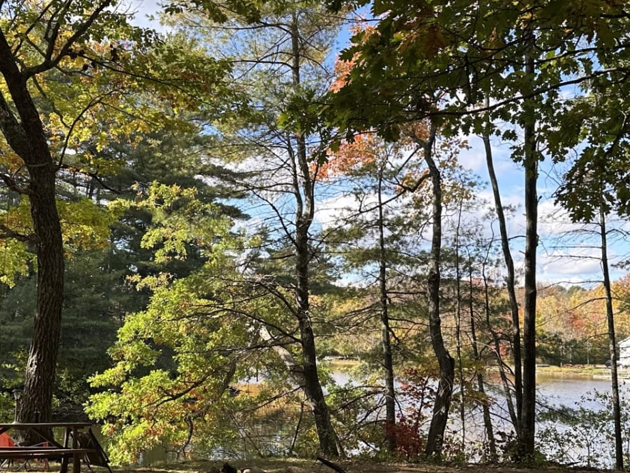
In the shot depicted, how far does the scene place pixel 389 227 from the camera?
15.4 metres

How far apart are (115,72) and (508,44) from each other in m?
6.55

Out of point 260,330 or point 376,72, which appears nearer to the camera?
point 376,72

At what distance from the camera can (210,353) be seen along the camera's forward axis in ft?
43.2

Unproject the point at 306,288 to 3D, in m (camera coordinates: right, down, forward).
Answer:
(-0.17, 0.98, 13.12)

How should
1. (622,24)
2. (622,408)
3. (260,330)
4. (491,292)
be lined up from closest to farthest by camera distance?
(622,24)
(260,330)
(491,292)
(622,408)

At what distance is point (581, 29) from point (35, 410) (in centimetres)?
746

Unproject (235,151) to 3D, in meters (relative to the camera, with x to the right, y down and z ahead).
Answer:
(-1.49, -1.55, 13.04)

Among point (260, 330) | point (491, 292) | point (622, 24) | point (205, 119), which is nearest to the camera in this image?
point (622, 24)

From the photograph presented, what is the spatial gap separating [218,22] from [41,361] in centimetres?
530

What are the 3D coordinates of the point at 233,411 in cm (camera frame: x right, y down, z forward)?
(-166, 356, 1418)

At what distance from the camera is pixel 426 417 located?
15.1 metres

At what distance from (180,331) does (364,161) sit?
5.16 m

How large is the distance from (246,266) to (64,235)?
3.82 meters

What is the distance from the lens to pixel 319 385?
46.0 ft

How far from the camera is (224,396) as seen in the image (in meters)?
13.7

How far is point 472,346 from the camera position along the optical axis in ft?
62.4

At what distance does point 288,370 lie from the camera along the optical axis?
45.3 ft

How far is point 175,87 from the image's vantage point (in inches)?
387

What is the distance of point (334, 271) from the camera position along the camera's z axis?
52.4ft

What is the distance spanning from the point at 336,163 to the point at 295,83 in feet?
8.41

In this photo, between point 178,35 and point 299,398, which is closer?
point 178,35
